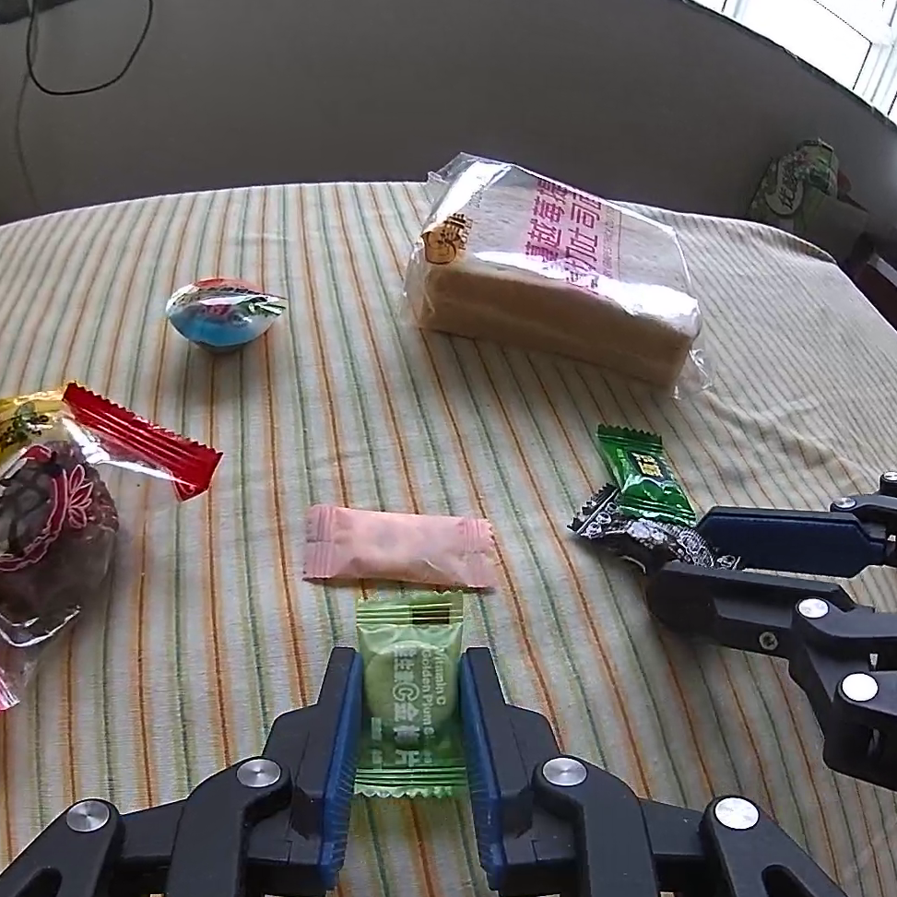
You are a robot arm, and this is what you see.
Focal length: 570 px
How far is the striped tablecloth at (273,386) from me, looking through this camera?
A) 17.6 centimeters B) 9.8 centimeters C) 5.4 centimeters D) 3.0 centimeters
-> A) 17.6 centimeters
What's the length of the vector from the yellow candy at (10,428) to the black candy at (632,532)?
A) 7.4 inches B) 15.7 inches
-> A) 7.4 inches
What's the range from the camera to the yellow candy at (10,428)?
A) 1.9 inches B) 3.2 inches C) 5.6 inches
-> C) 5.6 inches
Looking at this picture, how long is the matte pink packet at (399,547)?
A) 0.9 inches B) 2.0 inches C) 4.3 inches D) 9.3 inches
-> B) 2.0 inches
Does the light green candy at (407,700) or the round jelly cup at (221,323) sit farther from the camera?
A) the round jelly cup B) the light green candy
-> A) the round jelly cup
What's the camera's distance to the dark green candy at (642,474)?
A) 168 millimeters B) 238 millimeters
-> A) 168 millimeters
